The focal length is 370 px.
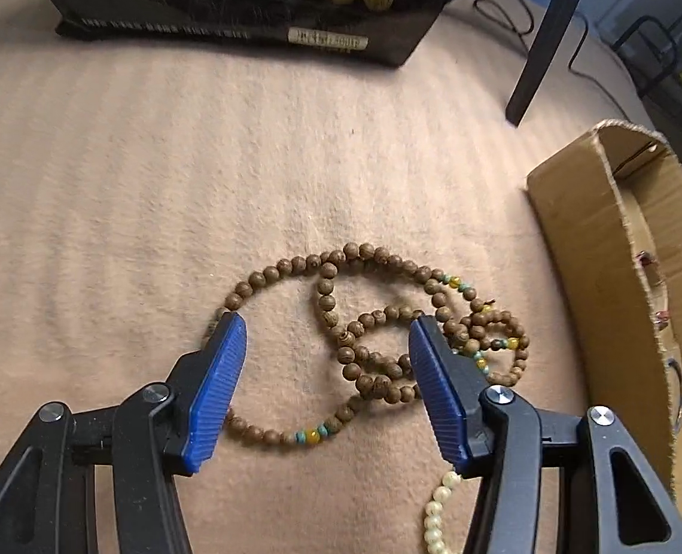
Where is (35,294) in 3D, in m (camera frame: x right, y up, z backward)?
(-0.123, -0.012, -0.112)

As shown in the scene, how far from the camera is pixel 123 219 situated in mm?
133

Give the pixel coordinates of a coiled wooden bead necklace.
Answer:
[346, 337]

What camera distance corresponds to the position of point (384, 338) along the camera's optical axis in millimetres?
154

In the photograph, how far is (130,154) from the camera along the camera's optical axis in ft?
0.463

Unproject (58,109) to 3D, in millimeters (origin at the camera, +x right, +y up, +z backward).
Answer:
(-145, 81, -133)

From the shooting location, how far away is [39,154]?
0.410ft

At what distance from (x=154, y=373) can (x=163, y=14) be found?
182 mm

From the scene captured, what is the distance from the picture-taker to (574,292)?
0.182 m

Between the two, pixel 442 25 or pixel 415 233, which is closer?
pixel 415 233

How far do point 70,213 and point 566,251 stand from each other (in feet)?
0.828

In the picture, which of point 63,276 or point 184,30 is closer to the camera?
point 63,276

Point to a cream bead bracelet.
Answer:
[435, 520]

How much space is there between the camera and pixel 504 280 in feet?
0.600

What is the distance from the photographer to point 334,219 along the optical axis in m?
0.163

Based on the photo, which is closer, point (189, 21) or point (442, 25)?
point (189, 21)

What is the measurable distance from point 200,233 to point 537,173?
19.0 cm

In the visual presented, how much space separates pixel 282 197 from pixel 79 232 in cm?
9.2

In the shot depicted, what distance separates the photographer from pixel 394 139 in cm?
18.8
